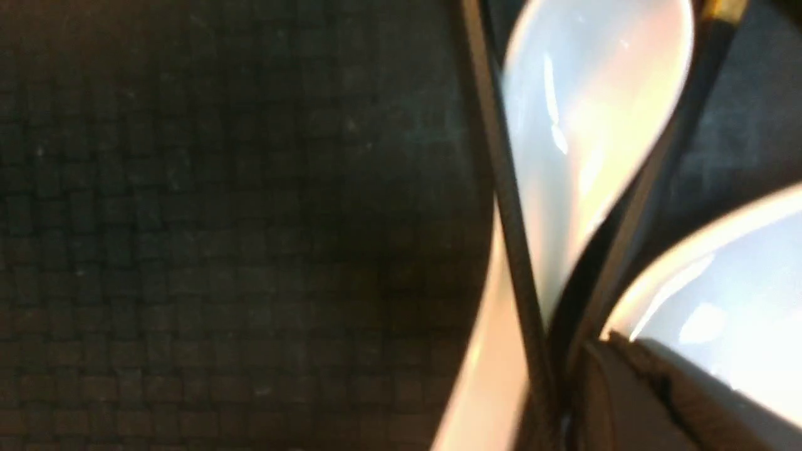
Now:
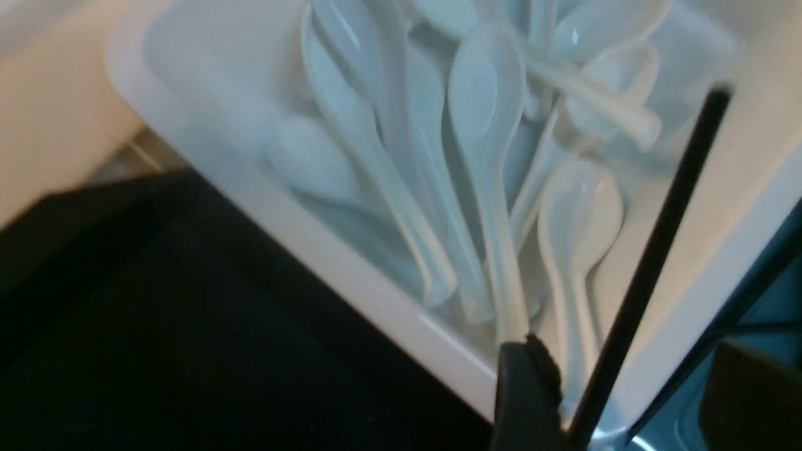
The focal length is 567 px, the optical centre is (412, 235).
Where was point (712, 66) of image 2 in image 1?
out of view
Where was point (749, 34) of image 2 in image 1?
out of view
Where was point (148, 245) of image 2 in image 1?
out of view
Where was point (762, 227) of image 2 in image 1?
out of view
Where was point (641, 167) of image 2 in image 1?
out of view
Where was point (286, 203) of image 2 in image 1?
out of view
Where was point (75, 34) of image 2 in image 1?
out of view
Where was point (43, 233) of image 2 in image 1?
out of view
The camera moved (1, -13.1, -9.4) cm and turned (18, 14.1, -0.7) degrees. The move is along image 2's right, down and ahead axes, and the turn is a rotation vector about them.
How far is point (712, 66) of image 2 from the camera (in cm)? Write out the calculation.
In image 1: out of view, so can't triangulate
Estimated depth ≈ 32.4 cm
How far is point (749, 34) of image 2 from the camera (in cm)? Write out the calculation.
In image 1: out of view, so can't triangulate
Estimated depth ≈ 31.4 cm
